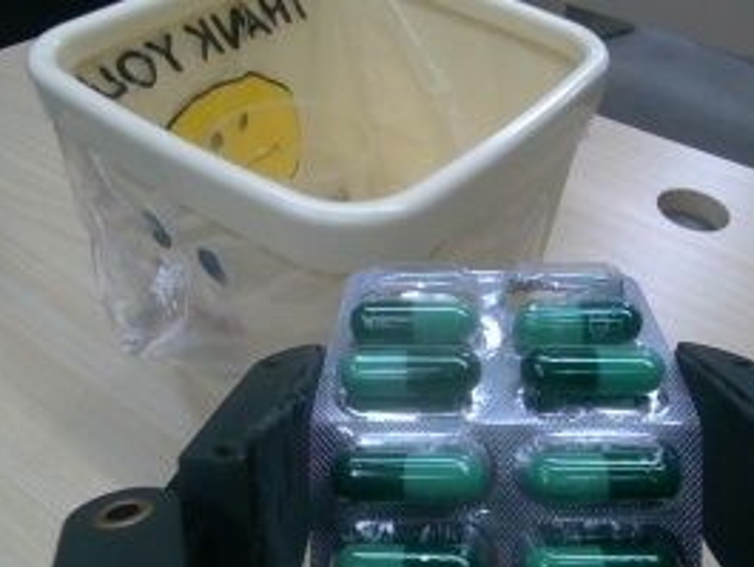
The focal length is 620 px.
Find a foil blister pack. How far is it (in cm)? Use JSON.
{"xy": [505, 428], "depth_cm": 7.9}
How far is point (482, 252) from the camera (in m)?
0.20
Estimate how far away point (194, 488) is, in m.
0.07
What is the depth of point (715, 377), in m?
0.09
